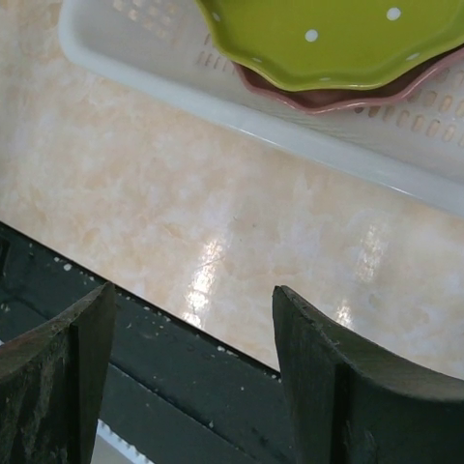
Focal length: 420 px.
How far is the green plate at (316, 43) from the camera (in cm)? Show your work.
Actual span ≈ 14.6 cm
Opposite edges: (215, 45), (460, 45)
Apparent span = 460 - 215 = 245 px
Depth = focal length · actual span / apparent span = 420 · 14.6 / 245 = 25.0 cm
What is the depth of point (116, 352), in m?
0.376
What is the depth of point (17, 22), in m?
0.494
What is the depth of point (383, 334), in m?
0.266
